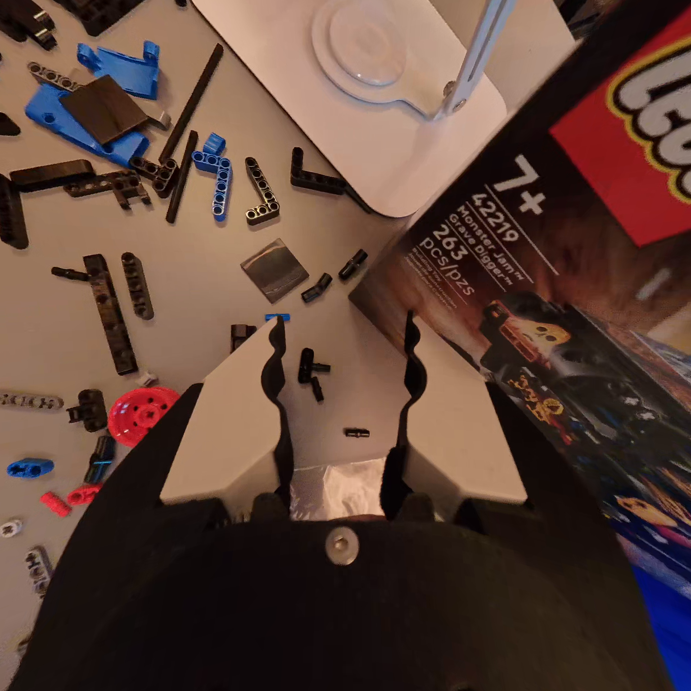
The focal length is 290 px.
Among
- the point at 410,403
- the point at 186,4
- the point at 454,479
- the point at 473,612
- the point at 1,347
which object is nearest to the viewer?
the point at 473,612

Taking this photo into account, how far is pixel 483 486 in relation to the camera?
0.06 meters

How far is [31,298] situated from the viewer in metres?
0.16

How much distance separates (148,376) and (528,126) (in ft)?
0.64

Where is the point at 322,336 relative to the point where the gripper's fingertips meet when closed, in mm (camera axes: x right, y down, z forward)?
(-16, 9, 47)

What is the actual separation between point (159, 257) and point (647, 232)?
0.708 ft

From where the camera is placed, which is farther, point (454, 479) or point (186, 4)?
point (186, 4)

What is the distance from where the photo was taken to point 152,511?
58 millimetres

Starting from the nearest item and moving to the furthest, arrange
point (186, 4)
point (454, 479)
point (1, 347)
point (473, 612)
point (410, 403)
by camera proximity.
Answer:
1. point (473, 612)
2. point (454, 479)
3. point (410, 403)
4. point (1, 347)
5. point (186, 4)

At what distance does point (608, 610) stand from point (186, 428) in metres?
0.09

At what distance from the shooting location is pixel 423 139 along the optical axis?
0.750ft

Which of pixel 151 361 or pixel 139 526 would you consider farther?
pixel 151 361

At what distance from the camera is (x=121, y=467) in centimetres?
6.5

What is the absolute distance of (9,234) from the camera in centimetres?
15.5

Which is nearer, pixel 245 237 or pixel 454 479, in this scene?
pixel 454 479

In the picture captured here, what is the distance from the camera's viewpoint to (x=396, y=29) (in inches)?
8.74

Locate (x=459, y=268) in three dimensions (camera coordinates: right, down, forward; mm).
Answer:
(41, -28, 103)

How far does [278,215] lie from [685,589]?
327mm

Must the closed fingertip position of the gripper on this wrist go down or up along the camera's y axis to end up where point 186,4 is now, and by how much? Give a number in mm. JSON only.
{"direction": "up", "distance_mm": 217}

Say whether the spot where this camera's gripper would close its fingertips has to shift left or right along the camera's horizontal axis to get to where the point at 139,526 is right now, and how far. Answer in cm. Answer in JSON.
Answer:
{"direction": "left", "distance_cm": 4.0}

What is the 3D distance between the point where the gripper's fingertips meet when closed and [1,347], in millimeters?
187

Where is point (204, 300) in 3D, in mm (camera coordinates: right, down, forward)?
(-89, -28, 183)

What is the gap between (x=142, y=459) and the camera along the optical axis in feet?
0.22

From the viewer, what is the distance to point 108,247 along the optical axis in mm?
173

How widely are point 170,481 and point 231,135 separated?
0.22 meters

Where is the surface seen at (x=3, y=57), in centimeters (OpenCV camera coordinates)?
(-19.9, -16.8, 16.9)

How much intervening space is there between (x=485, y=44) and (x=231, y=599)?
10.33 inches
